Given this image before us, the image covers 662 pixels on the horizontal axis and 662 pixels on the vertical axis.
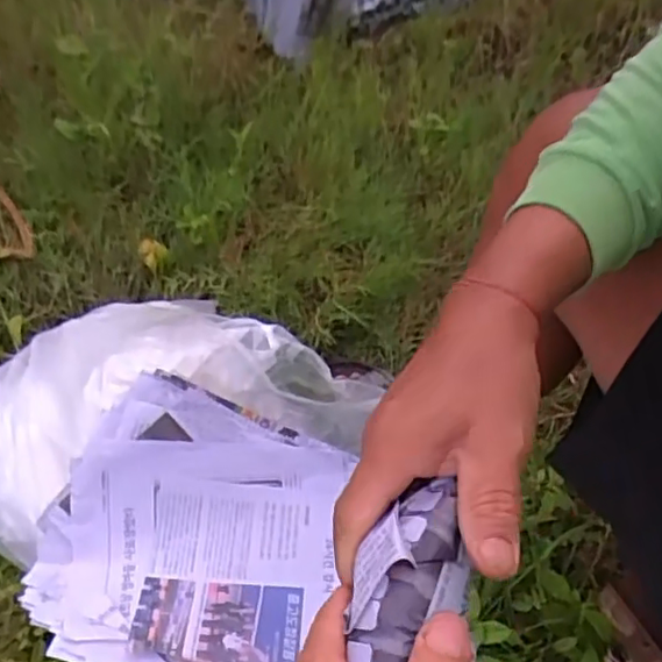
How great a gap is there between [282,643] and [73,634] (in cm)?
19.1

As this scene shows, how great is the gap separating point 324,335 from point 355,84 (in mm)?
557

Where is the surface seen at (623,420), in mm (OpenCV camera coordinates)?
(212, 66, 498)

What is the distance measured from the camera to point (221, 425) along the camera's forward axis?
0.745 m

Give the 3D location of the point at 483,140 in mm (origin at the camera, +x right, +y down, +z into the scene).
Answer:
(246, -299, 1169)

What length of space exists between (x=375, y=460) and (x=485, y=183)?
89.5 centimetres

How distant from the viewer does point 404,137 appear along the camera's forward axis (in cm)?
123.3

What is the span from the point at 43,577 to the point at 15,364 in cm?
28.8

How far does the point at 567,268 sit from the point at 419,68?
1.056 meters

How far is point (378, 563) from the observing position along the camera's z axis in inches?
11.83

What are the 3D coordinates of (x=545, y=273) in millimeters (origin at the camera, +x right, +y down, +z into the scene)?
(108, -27, 355)

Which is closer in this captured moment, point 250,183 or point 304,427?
point 304,427

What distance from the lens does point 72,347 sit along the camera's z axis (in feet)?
2.731

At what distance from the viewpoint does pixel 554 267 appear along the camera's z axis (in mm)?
358

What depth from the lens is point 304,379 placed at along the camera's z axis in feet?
2.639

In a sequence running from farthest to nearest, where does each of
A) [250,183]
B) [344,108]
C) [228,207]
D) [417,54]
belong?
[417,54] > [344,108] > [250,183] > [228,207]

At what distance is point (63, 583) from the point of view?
0.673 m

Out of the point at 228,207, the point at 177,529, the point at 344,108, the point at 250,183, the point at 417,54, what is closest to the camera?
the point at 177,529

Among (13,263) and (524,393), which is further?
(13,263)

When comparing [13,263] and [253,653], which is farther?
[13,263]

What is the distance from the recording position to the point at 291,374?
794mm

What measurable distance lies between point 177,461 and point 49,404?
0.159 meters

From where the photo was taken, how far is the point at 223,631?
64.5 centimetres
